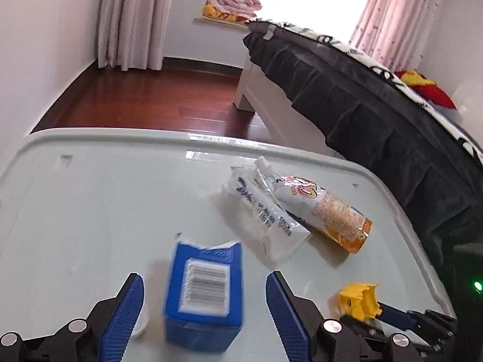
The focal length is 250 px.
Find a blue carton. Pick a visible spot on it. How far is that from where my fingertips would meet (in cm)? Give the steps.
Where the fingertips would meet: pixel (205, 283), depth ≈ 13.1 cm
Blue carton: pixel (203, 311), depth ≈ 13.9 cm
Ahead = object depth - fingertip depth = 13.9 - 13.1 = 0.8 cm
Right of the fingertips ≈ -0.1 cm
Down from the fingertips ≈ 2.0 cm
Total distance = √(ahead² + right² + down²) = √(0.8² + (-0.1)² + 2.0²) = 2.2 cm
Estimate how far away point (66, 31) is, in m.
0.79
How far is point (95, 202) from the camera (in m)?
0.23
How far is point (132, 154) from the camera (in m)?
0.30
